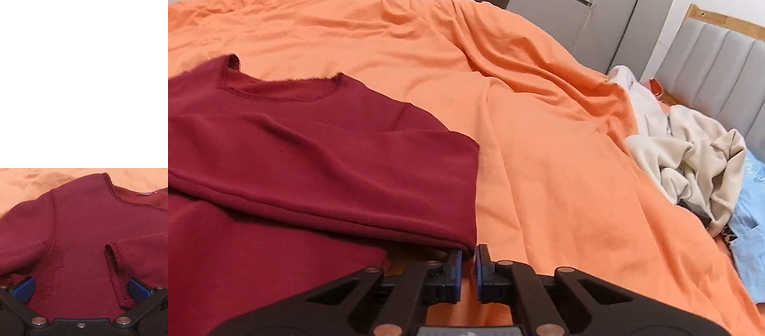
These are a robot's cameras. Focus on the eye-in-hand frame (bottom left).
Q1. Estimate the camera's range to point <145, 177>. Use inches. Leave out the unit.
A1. 12.8

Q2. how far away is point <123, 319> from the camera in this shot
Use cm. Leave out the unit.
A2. 6.2

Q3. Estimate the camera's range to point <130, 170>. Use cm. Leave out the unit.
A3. 34.7

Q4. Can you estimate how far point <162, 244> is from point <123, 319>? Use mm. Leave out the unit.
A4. 132

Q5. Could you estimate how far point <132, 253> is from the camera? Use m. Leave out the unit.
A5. 0.151

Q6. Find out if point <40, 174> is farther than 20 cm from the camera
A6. Yes.

